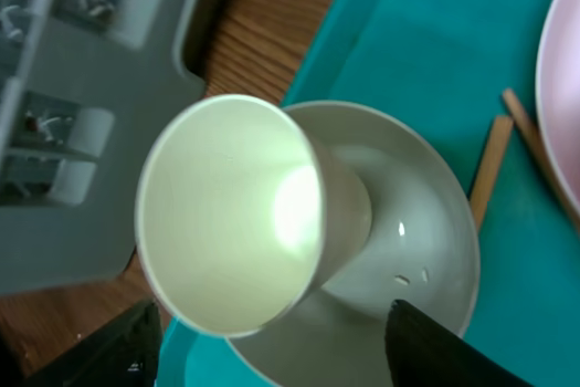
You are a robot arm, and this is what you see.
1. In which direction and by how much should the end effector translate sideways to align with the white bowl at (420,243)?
From here, 6.9 centimetres to the right.
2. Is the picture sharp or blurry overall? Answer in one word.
Blurry
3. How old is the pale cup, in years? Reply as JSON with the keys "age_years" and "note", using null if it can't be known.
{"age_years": null, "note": "The cup's age can't be told from the photo."}
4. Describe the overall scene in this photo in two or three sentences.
A pale cup is tilted over a light grey bowl or dish that sits on a teal tray, with dark gripper fingers at the bottom edge. Thin brown sticks and part of a pale pink round dish are on the right. At the upper left is a grey plastic object with openings, and a brown wooden surface shows beneath.
